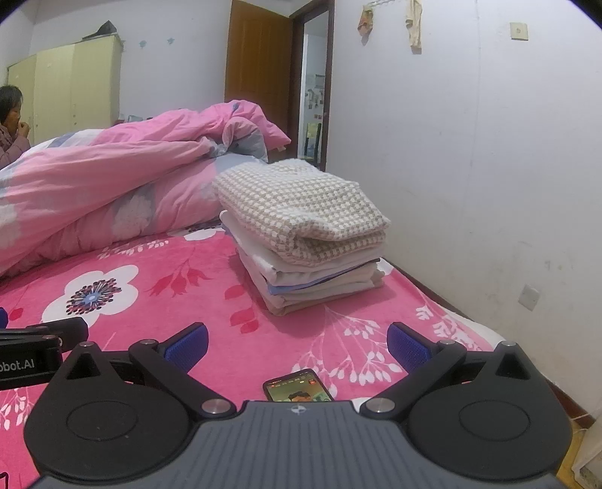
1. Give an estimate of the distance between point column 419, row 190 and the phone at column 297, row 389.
about 142.6 cm
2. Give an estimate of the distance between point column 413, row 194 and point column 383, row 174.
about 30.1 cm
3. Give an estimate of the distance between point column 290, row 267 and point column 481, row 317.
about 119.6 cm
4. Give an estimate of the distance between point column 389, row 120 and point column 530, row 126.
about 92.3 cm
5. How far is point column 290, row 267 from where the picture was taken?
about 42.3 cm
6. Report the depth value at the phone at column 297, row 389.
about 31.1 cm
